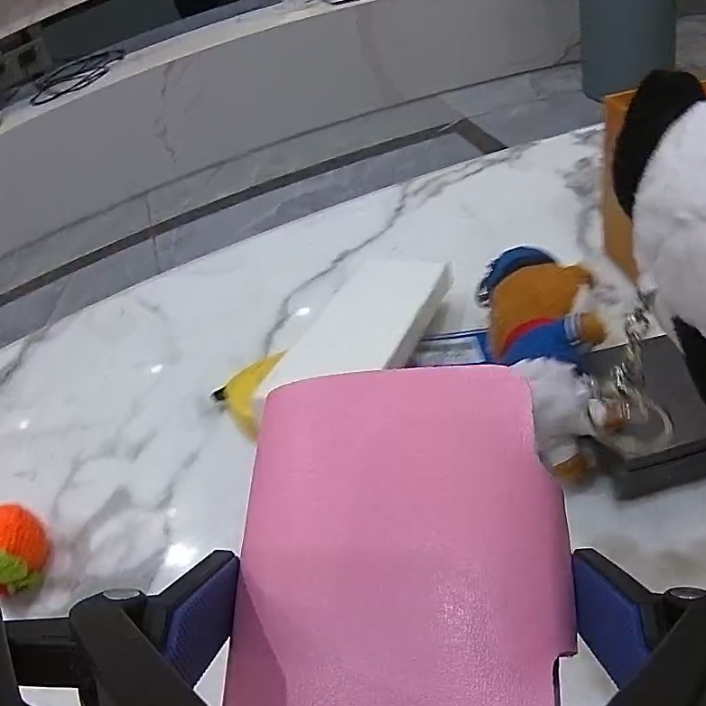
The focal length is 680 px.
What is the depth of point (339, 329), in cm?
34.3
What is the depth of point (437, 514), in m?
0.13
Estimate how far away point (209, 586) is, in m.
0.12
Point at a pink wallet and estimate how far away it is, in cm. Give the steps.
Pixel: (404, 566)
Endpoints: (241, 571), (570, 560)
Span in pixels = √((570 - 241)² + (571 - 560)²) = 329 px
Physical span ≈ 6.7 cm
Depth = focal length × physical span / span in pixels = 680 × 6.7 / 329 = 13.8 cm
